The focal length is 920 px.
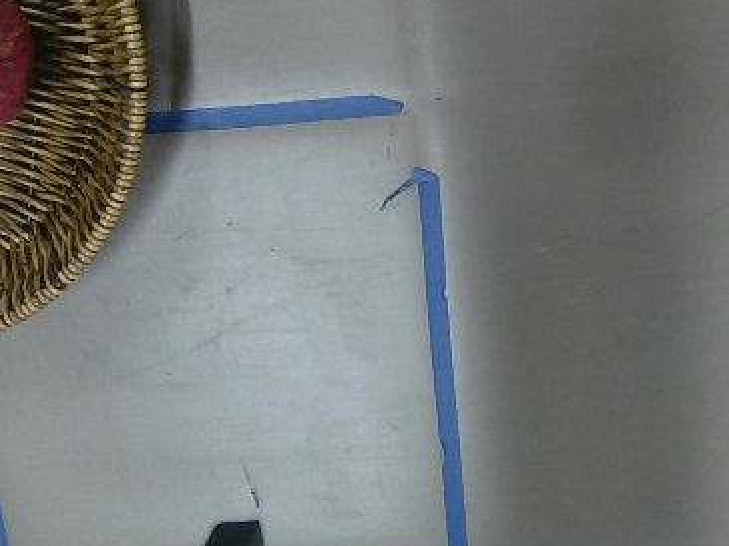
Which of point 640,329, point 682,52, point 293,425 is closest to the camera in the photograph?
point 682,52

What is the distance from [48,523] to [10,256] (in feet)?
0.474

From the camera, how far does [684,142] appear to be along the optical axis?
0.410 metres

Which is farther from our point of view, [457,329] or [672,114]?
[457,329]

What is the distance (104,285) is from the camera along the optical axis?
1.504 ft

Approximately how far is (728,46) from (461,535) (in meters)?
0.272

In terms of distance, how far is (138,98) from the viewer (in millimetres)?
394

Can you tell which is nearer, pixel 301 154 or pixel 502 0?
pixel 502 0

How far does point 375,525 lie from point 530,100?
22.7 cm

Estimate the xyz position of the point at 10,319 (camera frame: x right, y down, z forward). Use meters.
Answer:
(-0.157, 0.021, 0.429)

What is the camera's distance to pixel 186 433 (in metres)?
0.474

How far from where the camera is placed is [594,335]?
43.8 centimetres

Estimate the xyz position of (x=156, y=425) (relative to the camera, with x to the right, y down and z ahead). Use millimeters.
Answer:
(-103, 76, 475)

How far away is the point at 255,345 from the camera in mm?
458

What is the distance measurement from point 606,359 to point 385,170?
0.141 metres

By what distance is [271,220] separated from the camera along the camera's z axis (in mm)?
441

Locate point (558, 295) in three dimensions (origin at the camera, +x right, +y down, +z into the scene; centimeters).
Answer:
(9.3, 1.1, 43.5)

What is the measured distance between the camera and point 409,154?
16.76 inches

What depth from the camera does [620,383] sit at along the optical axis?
0.443 meters

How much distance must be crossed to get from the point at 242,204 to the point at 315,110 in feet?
0.187

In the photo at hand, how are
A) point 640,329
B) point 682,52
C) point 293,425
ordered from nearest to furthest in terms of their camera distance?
point 682,52
point 640,329
point 293,425

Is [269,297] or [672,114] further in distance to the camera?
[269,297]

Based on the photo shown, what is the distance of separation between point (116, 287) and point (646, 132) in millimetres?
262
